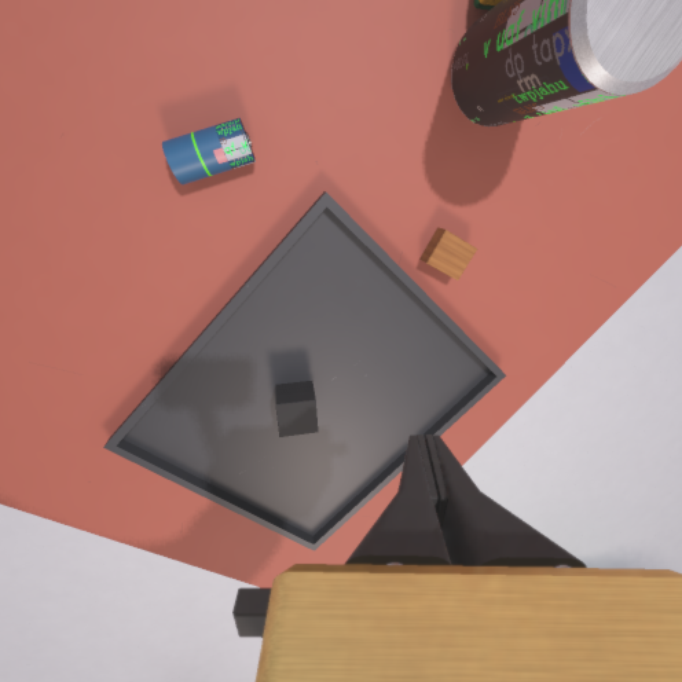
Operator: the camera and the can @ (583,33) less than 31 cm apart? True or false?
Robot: True.
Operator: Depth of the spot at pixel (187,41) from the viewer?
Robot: Roughly 22.4 cm.
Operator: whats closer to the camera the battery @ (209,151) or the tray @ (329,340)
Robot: The battery.
